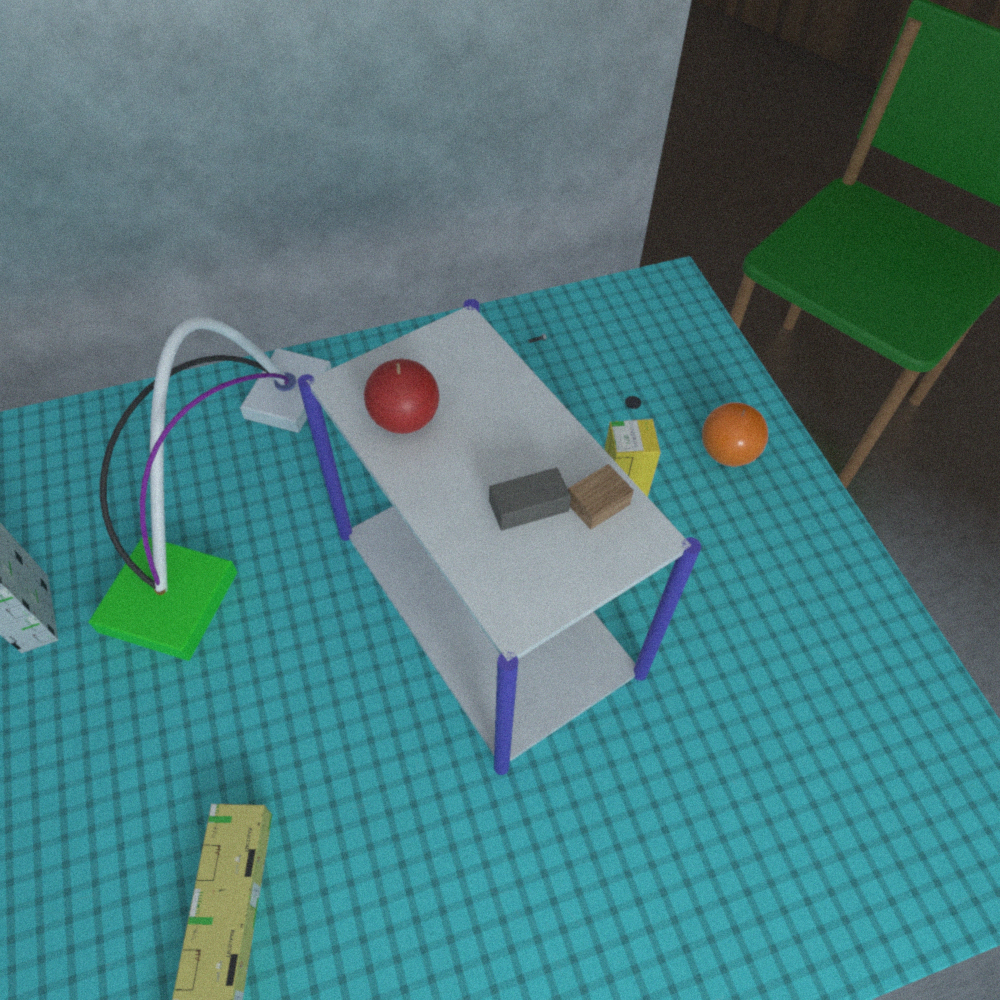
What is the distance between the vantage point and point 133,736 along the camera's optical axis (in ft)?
2.837

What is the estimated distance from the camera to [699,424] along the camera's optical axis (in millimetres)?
1098

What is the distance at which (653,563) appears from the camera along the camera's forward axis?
674mm

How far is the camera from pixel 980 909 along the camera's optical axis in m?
0.789

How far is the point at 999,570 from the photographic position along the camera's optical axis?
1.914m

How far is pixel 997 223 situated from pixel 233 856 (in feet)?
9.057

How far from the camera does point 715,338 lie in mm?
1182

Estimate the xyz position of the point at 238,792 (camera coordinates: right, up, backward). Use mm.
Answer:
(-256, -287, -836)

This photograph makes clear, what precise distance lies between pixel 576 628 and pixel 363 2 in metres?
0.755

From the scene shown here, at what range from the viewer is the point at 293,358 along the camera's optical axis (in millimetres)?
1115

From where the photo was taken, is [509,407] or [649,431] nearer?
[509,407]

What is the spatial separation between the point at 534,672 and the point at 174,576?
40.5 cm

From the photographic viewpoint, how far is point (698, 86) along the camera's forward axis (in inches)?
116.06

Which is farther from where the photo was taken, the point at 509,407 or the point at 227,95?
the point at 227,95

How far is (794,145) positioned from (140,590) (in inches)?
102.59

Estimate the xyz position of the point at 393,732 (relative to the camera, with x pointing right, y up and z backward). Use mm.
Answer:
(-109, -238, -871)

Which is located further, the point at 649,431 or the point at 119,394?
the point at 119,394
